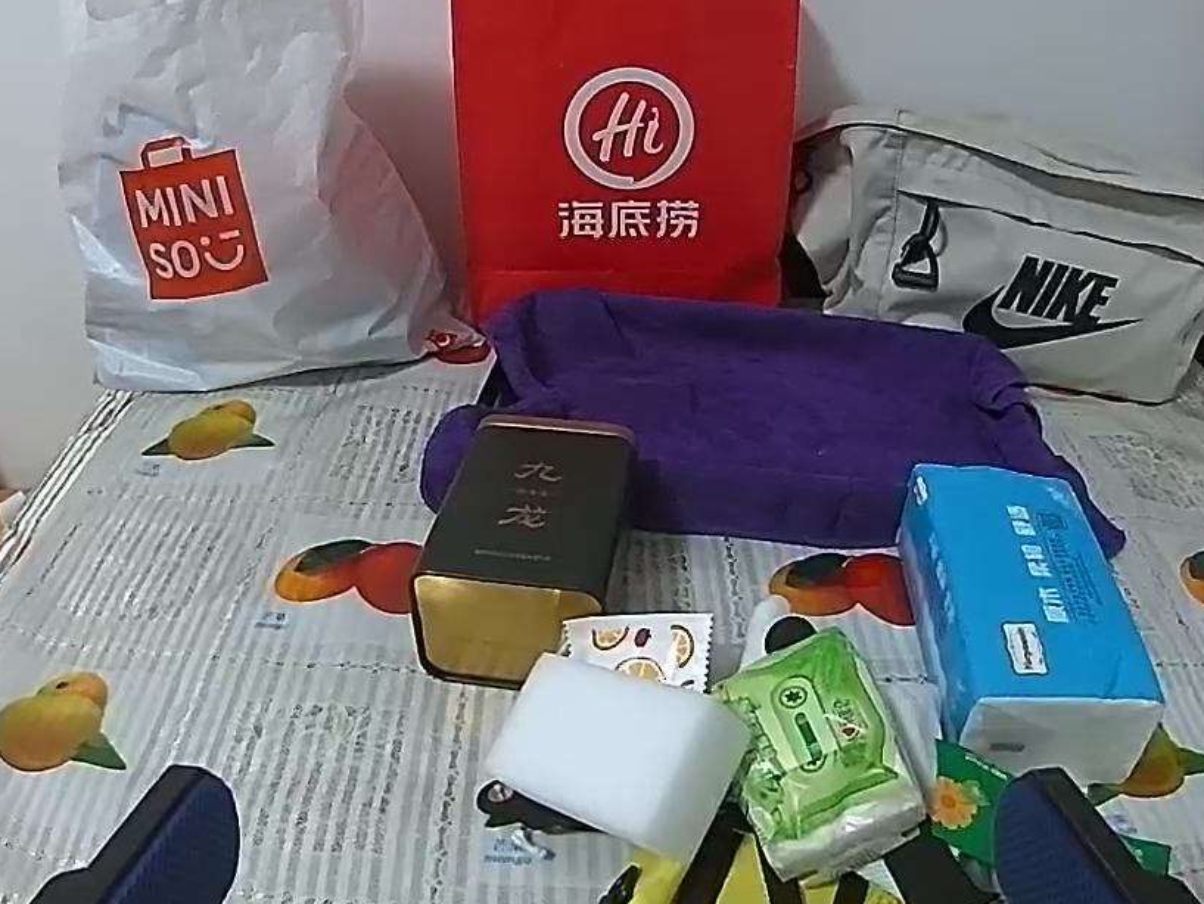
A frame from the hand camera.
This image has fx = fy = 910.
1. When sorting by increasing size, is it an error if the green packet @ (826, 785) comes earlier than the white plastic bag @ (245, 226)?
No.
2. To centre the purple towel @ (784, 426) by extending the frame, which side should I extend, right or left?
Right.
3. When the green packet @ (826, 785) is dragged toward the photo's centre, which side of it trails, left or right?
Right.
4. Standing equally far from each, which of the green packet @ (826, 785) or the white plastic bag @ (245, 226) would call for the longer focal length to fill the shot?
The green packet.
